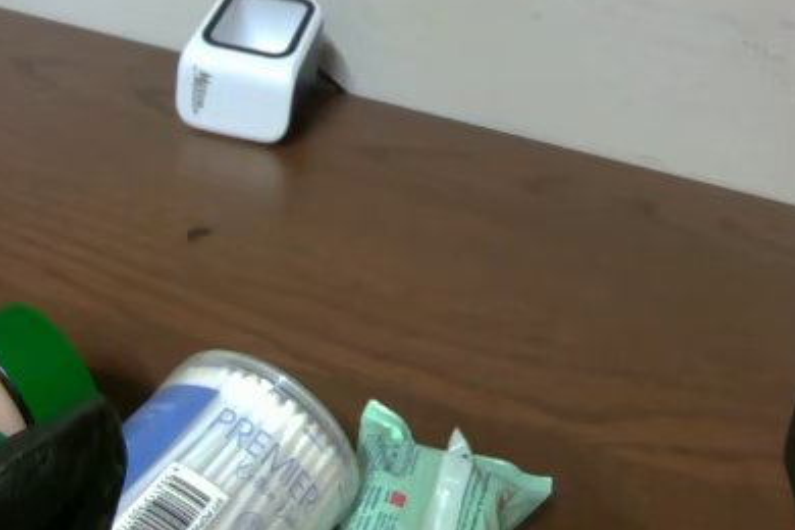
What lateral and vertical jog brings the TCP onto the line toward the mint wipes pack at pixel 445,500 (centimetres)? Round it. Leave out the unit. Count left and up as positive.
(0, -12)
so is the white cube scanner at pixel 247,70 left of the tool tip or what
True or false?
true
How far must you still advance to be level with the mint wipes pack at pixel 445,500 (centimetres)? Round it. Leave out the unit.
10
How much does the wrist need to advance for the fingertips to be even with the white cube scanner at pixel 247,70 (centimetres)? Round it. Leave out the unit.
41
